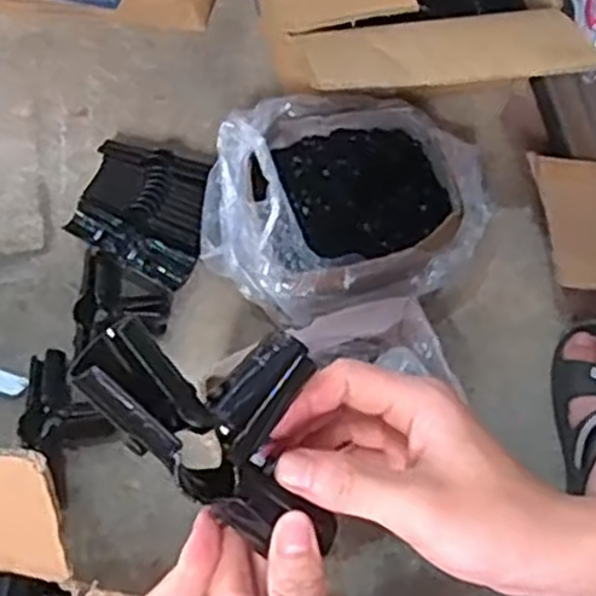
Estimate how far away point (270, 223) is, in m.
0.745
